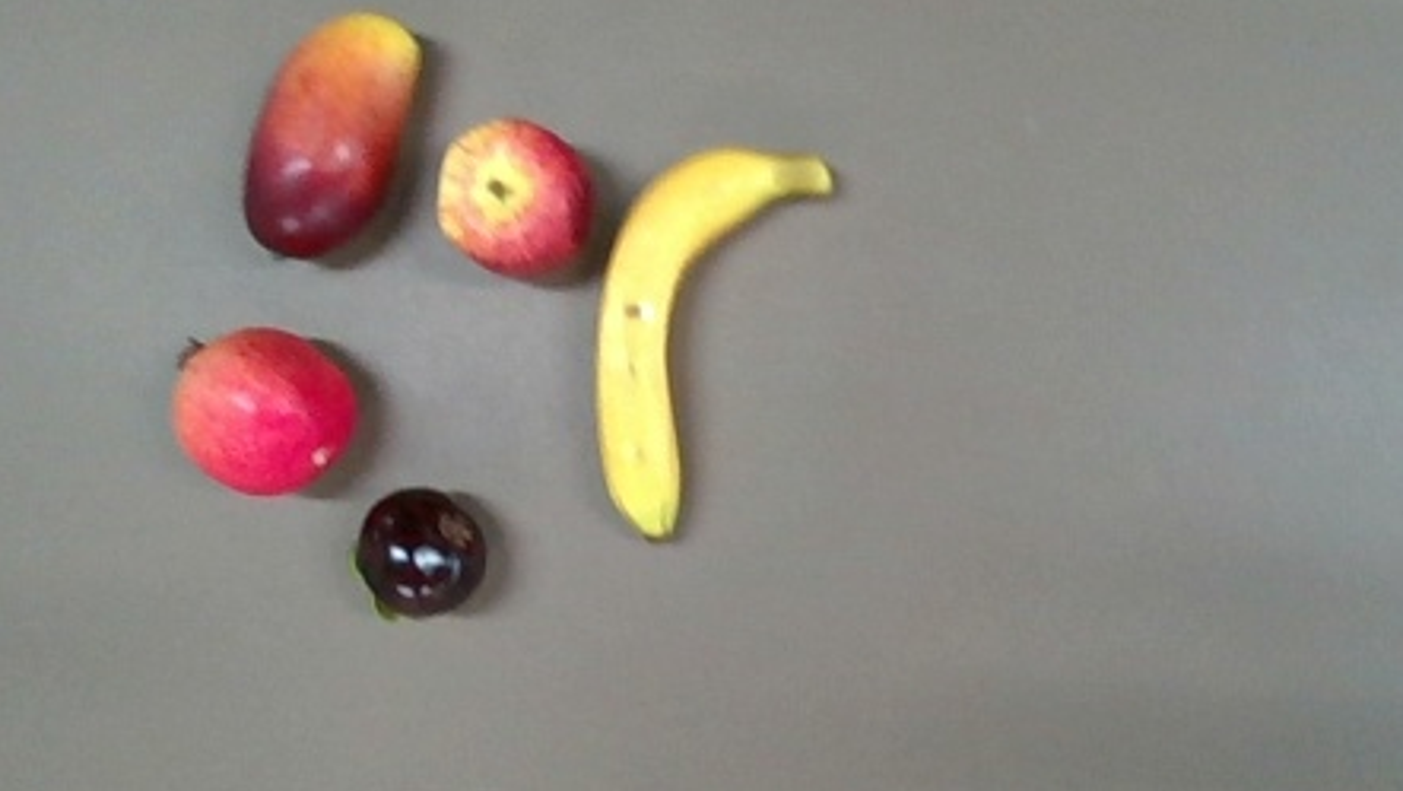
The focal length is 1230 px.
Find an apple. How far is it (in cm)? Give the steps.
Pixel: (515, 195)
Edge pixels: (439, 200), (591, 200)
Size in the image = 591 - 439 = 152 px
Actual size ≈ 6.7 cm
Depth = focal length × actual size / size in the image = 1230 × 6.7 / 152 = 54.2 cm
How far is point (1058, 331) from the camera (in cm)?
58.0
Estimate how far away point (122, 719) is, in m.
0.62
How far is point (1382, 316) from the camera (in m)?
0.57
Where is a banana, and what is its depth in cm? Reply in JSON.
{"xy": [658, 328], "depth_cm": 56.5}
